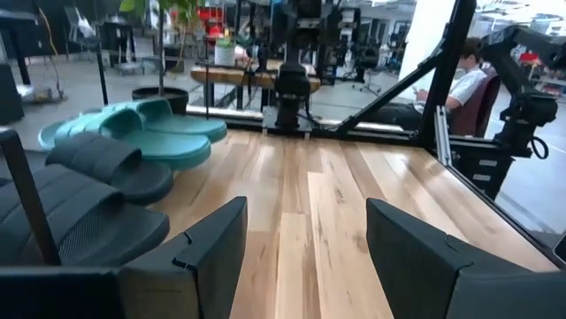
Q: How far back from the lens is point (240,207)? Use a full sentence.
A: Relative to the camera, point (240,207) sits at a depth of 0.095m.
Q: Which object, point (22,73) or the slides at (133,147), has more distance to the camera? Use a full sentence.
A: Of point (22,73) and the slides at (133,147), the one farther from the camera is point (22,73).
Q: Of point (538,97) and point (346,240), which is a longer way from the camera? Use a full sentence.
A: Seen from the camera, of point (538,97) and point (346,240) the further one is point (538,97).
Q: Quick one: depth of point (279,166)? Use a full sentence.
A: In this image, the depth of point (279,166) is roughly 0.599m.
